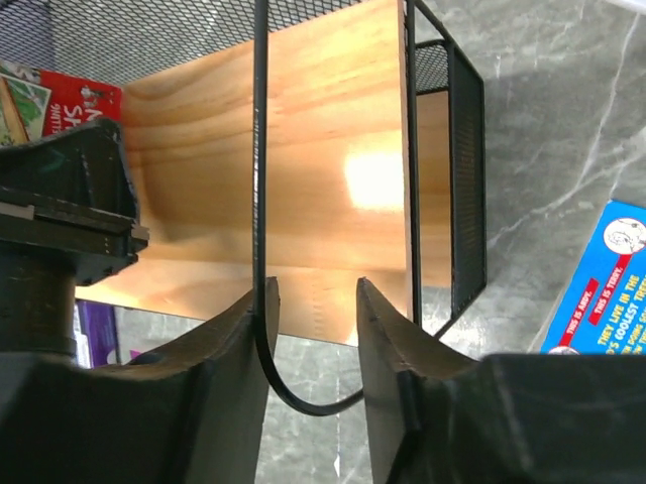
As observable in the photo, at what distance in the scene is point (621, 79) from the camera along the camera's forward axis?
0.255 metres

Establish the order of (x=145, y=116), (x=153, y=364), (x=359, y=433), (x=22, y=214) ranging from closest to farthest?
(x=153, y=364), (x=22, y=214), (x=145, y=116), (x=359, y=433)

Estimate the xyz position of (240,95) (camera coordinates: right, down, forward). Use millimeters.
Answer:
(-47, -75, 205)

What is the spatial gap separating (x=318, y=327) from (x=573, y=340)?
0.184 m

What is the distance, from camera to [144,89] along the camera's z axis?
0.799 ft

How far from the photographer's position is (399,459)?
0.067m

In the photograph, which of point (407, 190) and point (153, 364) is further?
point (407, 190)

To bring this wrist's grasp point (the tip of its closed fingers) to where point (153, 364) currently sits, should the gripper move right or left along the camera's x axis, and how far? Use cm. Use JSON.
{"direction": "left", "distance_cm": 2.6}

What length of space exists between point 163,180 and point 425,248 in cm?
19.9

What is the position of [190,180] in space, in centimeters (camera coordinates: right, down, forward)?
(-8.2, -3.4, 23.0)

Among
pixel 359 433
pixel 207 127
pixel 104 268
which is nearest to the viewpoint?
pixel 104 268

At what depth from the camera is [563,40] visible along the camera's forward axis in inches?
10.59

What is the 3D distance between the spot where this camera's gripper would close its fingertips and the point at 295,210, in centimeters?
5.6

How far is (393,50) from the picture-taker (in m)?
0.160

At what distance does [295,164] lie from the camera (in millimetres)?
191

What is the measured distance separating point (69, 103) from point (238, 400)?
0.721 feet

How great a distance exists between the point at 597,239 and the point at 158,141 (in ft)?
0.928

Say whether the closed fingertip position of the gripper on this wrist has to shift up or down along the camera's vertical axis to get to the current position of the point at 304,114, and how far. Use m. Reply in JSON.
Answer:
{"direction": "up", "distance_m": 0.077}

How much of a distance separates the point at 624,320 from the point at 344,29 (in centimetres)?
24.2

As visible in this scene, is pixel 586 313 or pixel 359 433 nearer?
pixel 586 313

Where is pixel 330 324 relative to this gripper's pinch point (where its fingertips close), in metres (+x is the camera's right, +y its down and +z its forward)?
(0.005, 0.022, 0.040)

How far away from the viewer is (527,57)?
281mm

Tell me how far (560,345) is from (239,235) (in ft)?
0.735

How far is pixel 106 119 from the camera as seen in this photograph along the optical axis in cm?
23.1

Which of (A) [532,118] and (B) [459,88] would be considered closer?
(B) [459,88]

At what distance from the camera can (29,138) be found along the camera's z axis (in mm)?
213

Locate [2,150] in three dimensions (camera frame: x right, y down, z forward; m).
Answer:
(-0.140, -0.038, 0.167)
